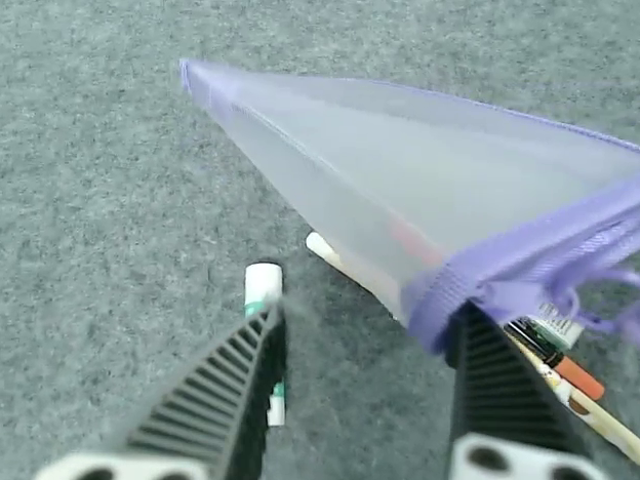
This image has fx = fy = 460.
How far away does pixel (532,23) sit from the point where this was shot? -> 35.2 cm
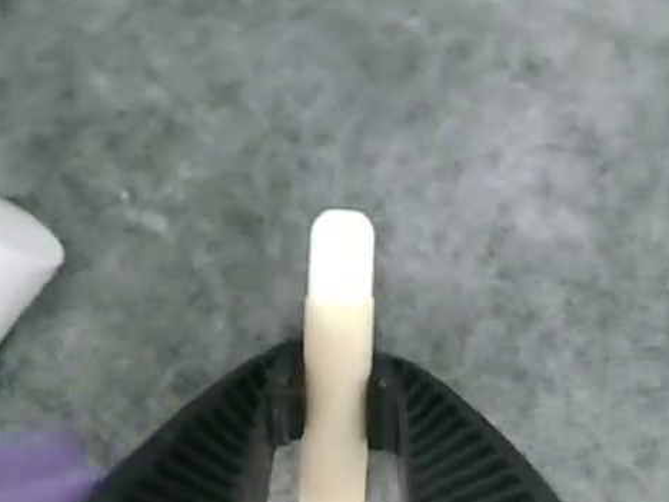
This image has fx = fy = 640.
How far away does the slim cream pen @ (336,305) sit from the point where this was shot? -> 12.0 cm
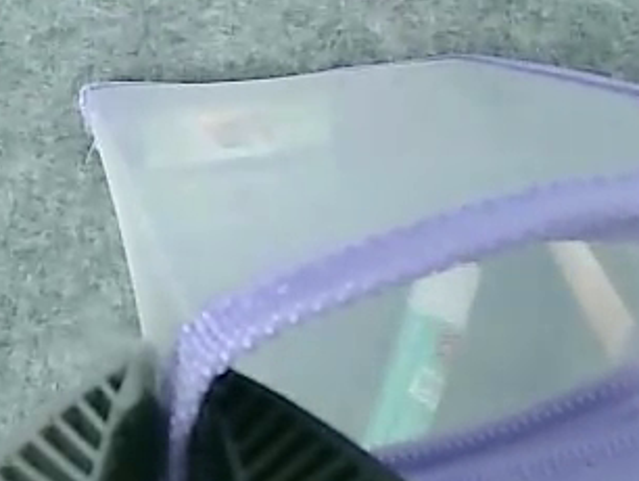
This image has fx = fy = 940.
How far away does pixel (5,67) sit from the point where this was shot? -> 30.9 cm
